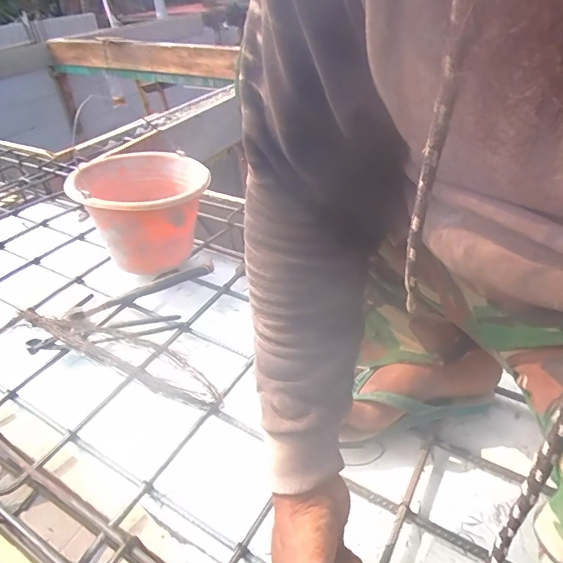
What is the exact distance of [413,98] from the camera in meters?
0.205

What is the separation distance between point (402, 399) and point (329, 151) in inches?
13.35

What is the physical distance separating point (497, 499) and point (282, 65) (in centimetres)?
51.9

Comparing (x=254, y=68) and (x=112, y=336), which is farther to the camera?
(x=112, y=336)

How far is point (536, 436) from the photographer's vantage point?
56.2 cm

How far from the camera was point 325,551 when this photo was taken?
34.2cm

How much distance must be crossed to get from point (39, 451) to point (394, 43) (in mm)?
608

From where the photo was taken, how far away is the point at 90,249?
0.973 metres

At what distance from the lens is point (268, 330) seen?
1.170 ft

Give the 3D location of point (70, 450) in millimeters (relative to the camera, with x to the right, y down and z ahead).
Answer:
(-278, 222, 570)

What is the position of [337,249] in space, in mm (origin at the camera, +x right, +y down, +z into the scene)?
(44, -25, 336)

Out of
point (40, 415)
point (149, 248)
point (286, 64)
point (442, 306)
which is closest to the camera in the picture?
point (286, 64)

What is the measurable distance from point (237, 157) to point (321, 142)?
178.7cm

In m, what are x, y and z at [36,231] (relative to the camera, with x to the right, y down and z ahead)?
(-0.577, -0.119, 1.020)

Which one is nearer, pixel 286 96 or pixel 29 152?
pixel 286 96

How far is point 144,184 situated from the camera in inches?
34.79

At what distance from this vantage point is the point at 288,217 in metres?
0.322

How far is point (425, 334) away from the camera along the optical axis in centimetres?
53.4

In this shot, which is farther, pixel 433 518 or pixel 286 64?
pixel 433 518

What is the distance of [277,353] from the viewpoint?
356 millimetres

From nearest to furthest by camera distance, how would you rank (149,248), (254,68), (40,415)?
(254,68), (40,415), (149,248)

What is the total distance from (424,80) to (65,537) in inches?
26.97

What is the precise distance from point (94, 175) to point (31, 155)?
650 millimetres
